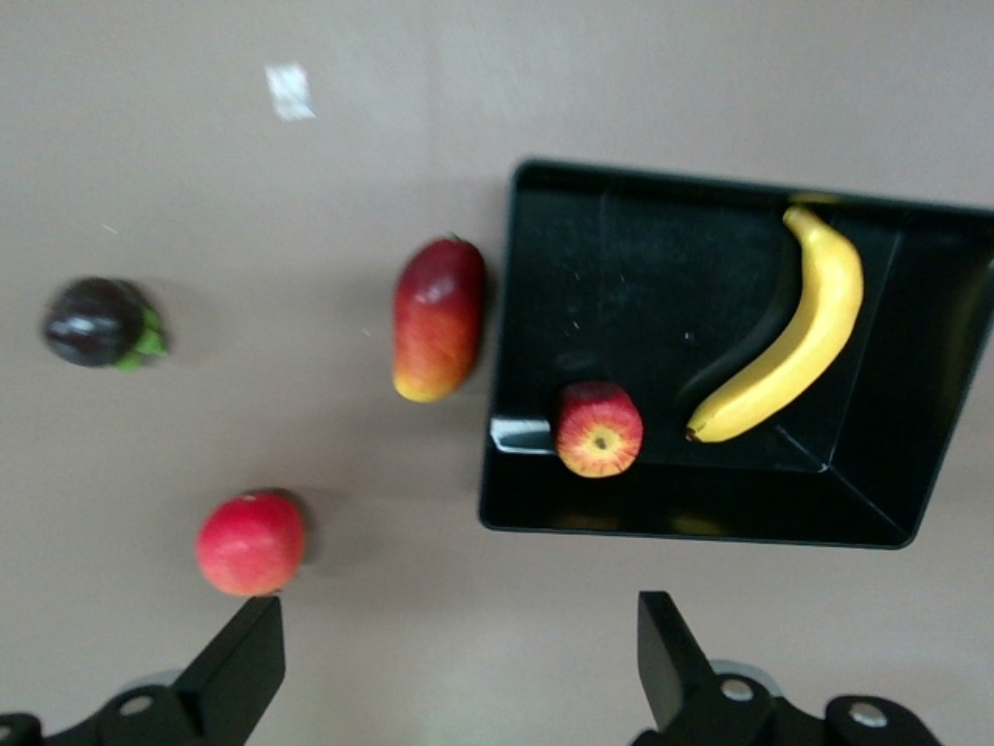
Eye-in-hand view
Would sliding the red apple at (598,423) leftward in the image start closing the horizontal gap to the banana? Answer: no
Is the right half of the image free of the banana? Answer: no
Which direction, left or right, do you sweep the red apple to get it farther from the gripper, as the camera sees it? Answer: right
